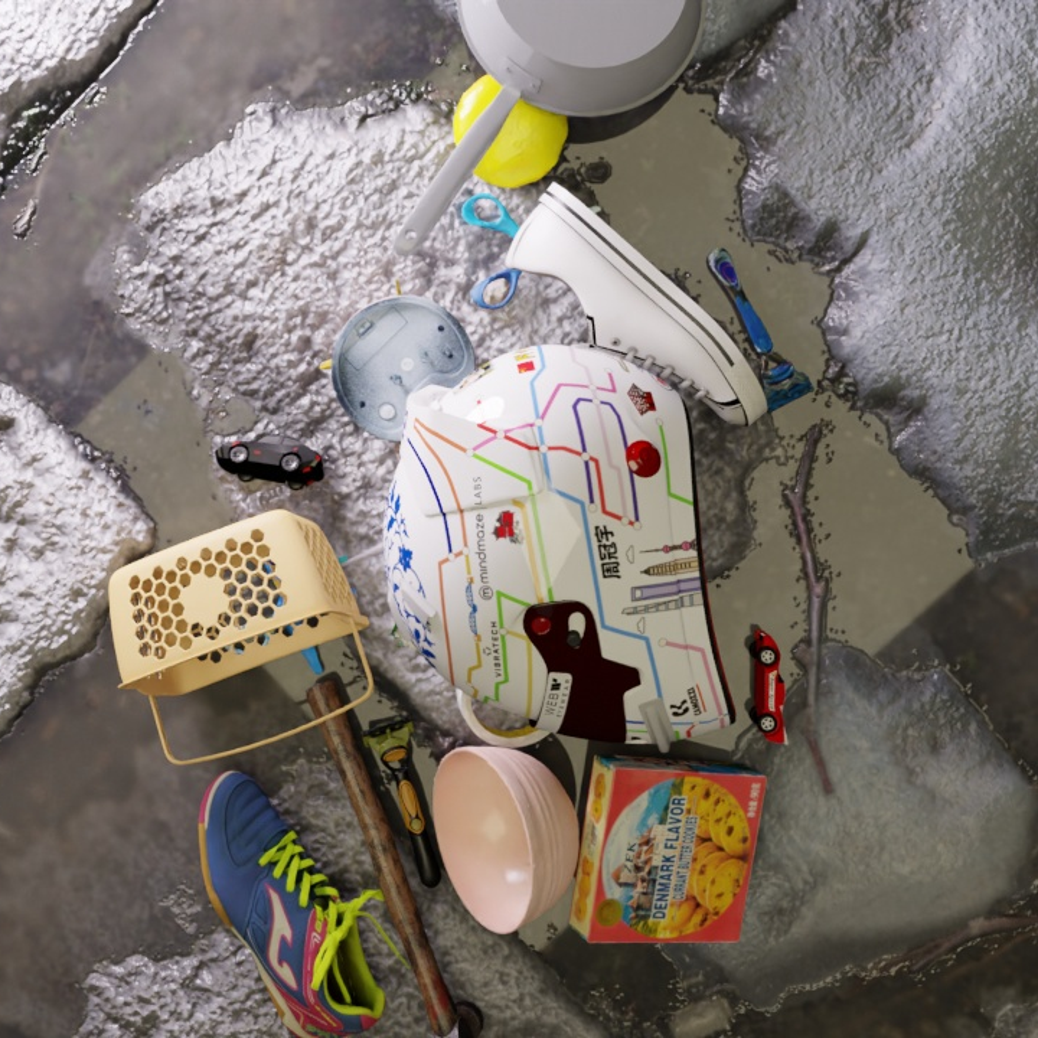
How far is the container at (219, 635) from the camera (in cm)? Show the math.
Opposite edges: (119, 687), (353, 595)
Actual size ≈ 20.2 cm
Size in the image = √((353 - 119)² + (687 - 595)²) = 251 px
Focal length ≈ 1320 px
Depth = focal length × actual size / size in the image = 1320 × 20.2 / 251 = 106.2 cm
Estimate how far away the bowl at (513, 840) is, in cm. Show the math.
Opposite edges: (501, 747), (501, 934)
Actual size ≈ 15.2 cm
Size in the image = 934 - 747 = 187 px
Depth = focal length × actual size / size in the image = 1320 × 15.2 / 187 = 107.3 cm
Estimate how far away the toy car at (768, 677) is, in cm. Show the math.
Opposite edges: (764, 630), (768, 741)
Actual size ≈ 9.1 cm
Size in the image = √((768 - 764)² + (741 - 630)²) = 111 px
Depth = focal length × actual size / size in the image = 1320 × 9.1 / 111 = 108.2 cm
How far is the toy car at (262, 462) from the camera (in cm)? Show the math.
Opposite edges: (214, 450), (325, 469)
Actual size ≈ 9.4 cm
Size in the image = √((325 - 214)² + (469 - 450)²) = 113 px
Depth = focal length × actual size / size in the image = 1320 × 9.4 / 113 = 109.8 cm
